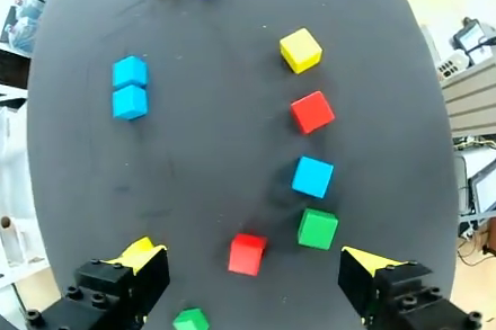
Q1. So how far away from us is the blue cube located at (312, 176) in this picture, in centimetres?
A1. 20.4 cm

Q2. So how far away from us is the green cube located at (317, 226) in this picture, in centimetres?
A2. 20.5 cm

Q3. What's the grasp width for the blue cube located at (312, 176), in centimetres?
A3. 3.2 cm

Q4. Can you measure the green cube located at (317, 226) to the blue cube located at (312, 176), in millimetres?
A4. 47 mm

